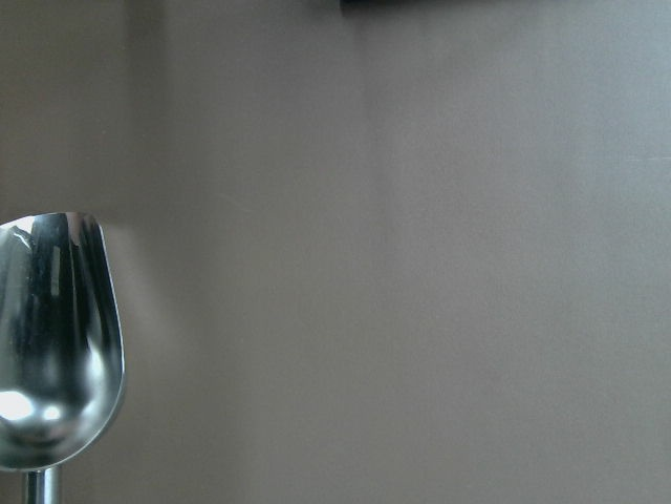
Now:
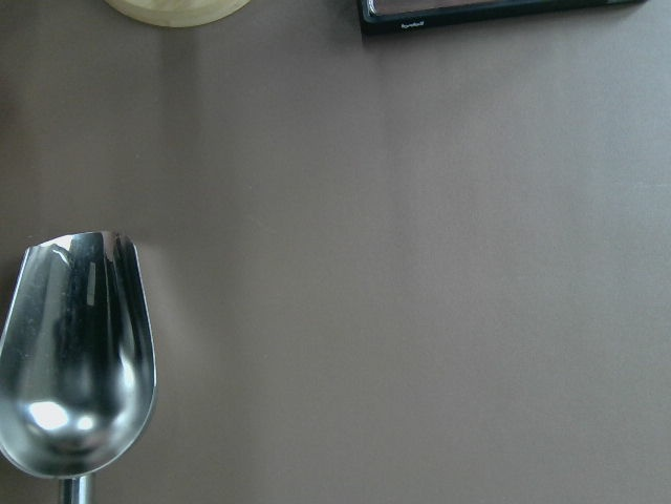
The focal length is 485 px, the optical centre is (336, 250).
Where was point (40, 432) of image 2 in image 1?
[3, 422]
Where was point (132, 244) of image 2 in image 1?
[98, 225]
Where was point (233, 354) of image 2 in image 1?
[208, 339]
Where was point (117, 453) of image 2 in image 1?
[85, 443]
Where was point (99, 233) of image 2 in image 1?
[63, 214]
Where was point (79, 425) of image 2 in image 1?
[45, 415]
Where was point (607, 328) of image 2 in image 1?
[597, 307]
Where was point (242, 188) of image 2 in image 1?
[215, 165]
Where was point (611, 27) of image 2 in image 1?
out of view
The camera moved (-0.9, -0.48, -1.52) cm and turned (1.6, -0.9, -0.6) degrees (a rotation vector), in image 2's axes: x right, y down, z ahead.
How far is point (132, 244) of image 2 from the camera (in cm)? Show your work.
In image 1: (98, 225)
Lens distortion: small
Without the rotation = (98, 225) rotated by (-1.6, 0.9, 0.6) degrees = (108, 236)
Parallax in x = 108 - 132 = -24 px
Pixels from centre = 108 - 336 = -228 px
Depth = (focal length * move right - pixels from centre * move ahead) / parallax = (485 * (-0.9) - (-228) * (-1.52)) / (-24) = (-436.5 - 346.56) / (-24) = -783.06 / (-24) = 32.6 cm
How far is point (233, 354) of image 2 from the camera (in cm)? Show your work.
In image 1: (208, 339)
Lens distortion: small
Without the rotation = (208, 339) rotated by (-1.6, 0.9, 0.6) degrees = (214, 351)
Parallax in x = 214 - 233 = -19 px
Pixels from centre = 214 - 336 = -122 px
Depth = (focal length * move right - pixels from centre * move ahead) / parallax = (485 * (-0.9) - (-122) * (-1.52)) / (-19) = (-436.5 - 185.44) / (-19) = -621.94 / (-19) = 32.7 cm
